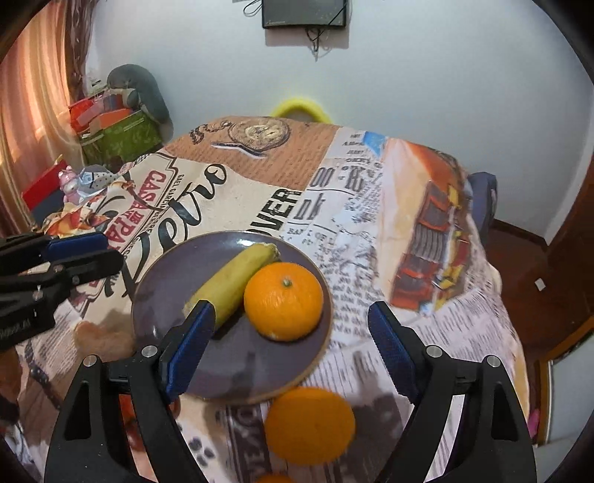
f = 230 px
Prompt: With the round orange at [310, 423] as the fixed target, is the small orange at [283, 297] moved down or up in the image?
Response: down

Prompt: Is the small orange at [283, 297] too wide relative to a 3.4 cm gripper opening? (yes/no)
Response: yes

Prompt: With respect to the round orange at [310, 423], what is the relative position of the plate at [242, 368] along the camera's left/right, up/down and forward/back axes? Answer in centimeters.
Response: 5.3 cm left; 1.2 cm up; 5.6 cm forward

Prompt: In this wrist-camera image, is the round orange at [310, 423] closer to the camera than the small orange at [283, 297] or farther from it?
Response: closer

